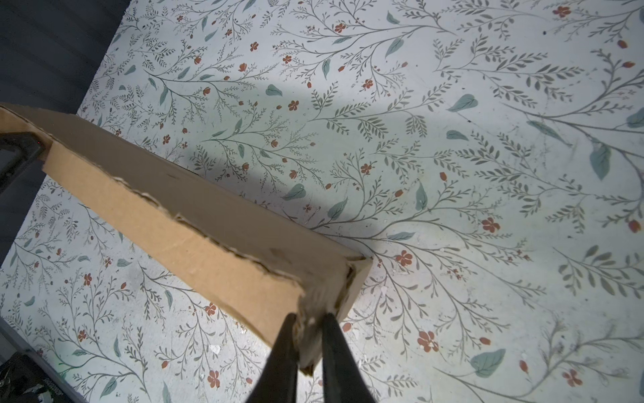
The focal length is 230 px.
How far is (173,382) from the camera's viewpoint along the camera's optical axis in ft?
0.947

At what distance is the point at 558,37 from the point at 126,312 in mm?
644

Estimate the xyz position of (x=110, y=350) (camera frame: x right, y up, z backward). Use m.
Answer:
(-0.287, -0.209, -0.327)

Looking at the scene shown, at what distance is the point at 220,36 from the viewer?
41.4 centimetres

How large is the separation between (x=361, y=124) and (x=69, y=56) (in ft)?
2.143

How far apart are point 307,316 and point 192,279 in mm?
89

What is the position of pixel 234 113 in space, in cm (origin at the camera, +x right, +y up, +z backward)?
(-12.1, 12.3, -36.3)

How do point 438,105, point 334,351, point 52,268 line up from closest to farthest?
point 334,351 < point 438,105 < point 52,268

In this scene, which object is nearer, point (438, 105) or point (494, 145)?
point (494, 145)

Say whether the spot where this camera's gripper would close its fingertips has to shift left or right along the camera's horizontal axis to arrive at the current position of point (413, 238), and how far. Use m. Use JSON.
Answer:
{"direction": "right", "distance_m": 0.115}

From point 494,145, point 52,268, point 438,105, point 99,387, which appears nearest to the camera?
point 494,145

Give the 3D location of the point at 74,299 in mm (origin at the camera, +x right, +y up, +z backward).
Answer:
(-383, -159, -369)

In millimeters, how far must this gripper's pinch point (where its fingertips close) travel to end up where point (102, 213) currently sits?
167

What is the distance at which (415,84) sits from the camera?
0.945ft

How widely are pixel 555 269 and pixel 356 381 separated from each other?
0.856 feet

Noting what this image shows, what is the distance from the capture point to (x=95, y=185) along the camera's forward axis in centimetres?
16.2

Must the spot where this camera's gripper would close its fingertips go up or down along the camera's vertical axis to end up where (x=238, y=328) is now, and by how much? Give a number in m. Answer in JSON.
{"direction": "down", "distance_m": 0.104}

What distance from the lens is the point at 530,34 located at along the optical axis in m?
0.261

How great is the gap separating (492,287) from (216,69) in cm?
48.5

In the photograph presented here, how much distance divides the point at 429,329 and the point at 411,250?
2.86 inches

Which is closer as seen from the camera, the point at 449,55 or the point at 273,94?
the point at 449,55

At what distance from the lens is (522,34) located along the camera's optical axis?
0.264m

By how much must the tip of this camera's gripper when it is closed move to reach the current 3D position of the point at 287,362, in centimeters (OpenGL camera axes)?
(-0.6, 0.4, 2.8)

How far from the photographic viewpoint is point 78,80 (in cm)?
51.3

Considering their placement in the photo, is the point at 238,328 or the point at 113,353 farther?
the point at 113,353

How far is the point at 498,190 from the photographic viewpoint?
23.5cm

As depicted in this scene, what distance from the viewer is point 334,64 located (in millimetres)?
330
